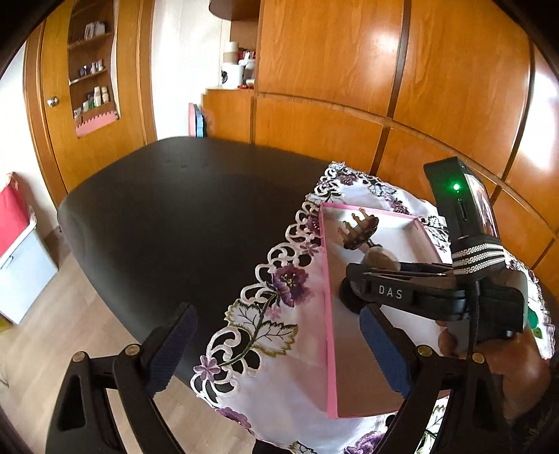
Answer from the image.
How far does the camera sit from the surface at (253, 325)? A rough figure will do.
Answer:
21 cm
What's the camera's distance to the surface at (157, 288)? A rough figure will do.
Answer:
24 cm
Let me check the distance from the surface at (415, 214) to the surface at (253, 325). A rough figure will do.
Answer:
41 cm
ok so the surface at (369, 75) and the surface at (333, 253), which one is further away from the camera in this shot
Answer:
the surface at (369, 75)
In the actual world, the surface at (369, 75) is how far from the surface at (333, 253)? A rough figure will do.
Answer:
46 cm
Which of the surface at (411, 190) and the surface at (415, 214) is at the greater distance from the camera?
Answer:
the surface at (411, 190)
